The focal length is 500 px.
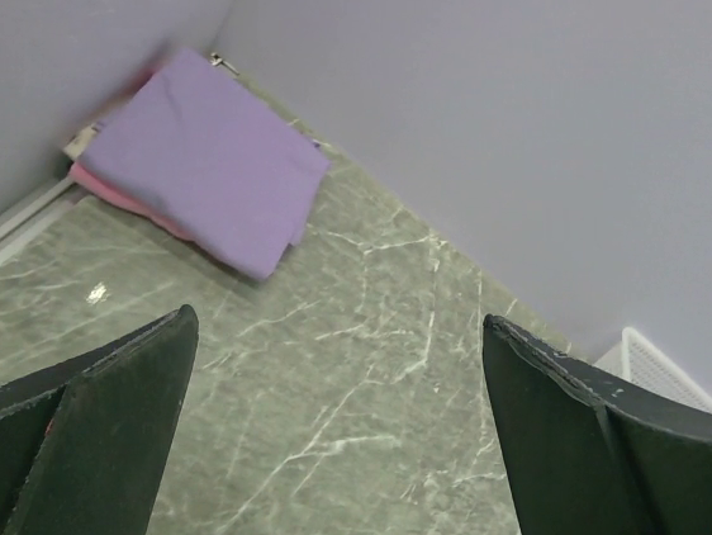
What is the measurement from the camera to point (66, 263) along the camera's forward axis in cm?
49.8

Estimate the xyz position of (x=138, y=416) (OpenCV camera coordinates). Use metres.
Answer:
(-0.049, 0.033, 0.111)

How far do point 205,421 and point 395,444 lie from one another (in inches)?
9.47

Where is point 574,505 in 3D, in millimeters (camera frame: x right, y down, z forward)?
(38, 42, 86)

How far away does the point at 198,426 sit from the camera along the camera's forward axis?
49.4 centimetres

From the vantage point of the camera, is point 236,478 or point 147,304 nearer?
point 236,478

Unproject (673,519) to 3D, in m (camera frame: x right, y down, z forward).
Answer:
(0.039, 0.031, 0.060)

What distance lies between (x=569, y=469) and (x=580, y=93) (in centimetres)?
67.3

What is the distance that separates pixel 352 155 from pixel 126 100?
1.177 ft

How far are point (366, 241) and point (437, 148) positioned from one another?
184 millimetres

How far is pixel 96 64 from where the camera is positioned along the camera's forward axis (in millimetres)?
491

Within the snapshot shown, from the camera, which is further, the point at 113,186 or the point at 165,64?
the point at 165,64

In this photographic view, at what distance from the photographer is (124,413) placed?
0.105 m

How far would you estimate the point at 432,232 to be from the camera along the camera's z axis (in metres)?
0.873

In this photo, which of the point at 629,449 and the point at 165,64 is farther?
the point at 165,64

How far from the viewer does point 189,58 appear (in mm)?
630

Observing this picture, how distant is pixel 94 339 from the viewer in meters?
0.479

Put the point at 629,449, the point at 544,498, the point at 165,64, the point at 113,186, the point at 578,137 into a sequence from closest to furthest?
the point at 629,449 < the point at 544,498 < the point at 113,186 < the point at 165,64 < the point at 578,137

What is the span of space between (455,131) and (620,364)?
0.490m

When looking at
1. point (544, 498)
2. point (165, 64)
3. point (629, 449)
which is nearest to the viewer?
point (629, 449)

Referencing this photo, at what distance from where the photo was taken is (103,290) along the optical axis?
505mm

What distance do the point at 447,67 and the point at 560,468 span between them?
2.226 ft

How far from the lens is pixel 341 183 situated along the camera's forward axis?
0.799 meters
